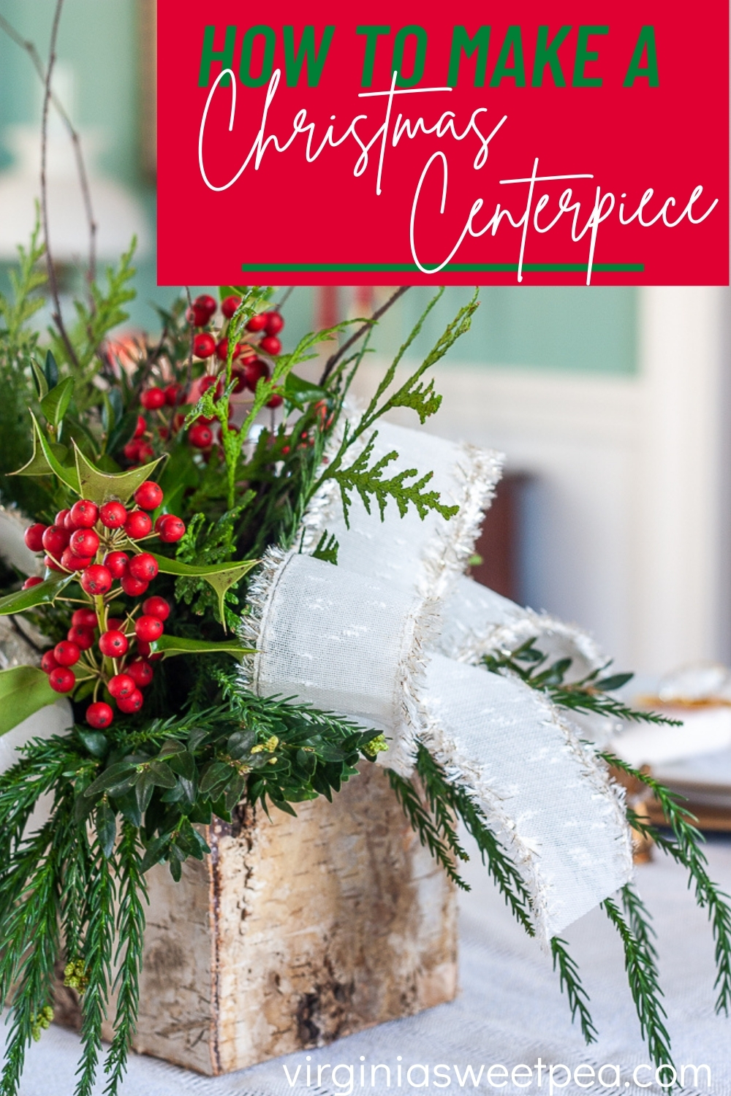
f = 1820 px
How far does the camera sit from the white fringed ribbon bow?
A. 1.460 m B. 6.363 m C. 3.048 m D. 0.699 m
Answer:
D
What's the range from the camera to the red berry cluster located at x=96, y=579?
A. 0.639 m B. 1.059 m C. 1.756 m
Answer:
A
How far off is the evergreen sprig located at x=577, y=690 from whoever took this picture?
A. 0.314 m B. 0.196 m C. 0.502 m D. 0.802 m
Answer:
D
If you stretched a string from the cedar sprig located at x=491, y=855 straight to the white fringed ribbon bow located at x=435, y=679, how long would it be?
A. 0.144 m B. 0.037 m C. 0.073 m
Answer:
C
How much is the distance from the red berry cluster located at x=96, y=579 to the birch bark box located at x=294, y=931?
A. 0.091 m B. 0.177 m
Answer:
B
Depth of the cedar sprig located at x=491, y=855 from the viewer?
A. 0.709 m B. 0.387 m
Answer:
A
